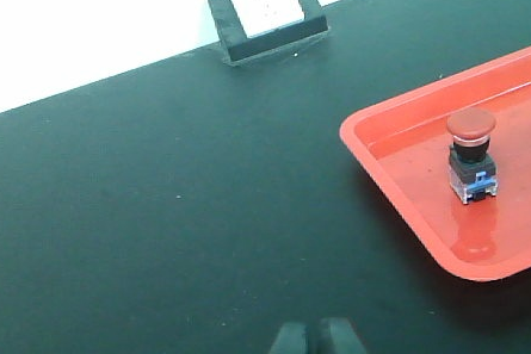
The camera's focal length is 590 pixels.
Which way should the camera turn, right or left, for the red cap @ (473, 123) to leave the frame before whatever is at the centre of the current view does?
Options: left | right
left
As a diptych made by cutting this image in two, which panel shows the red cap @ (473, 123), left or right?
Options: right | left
right
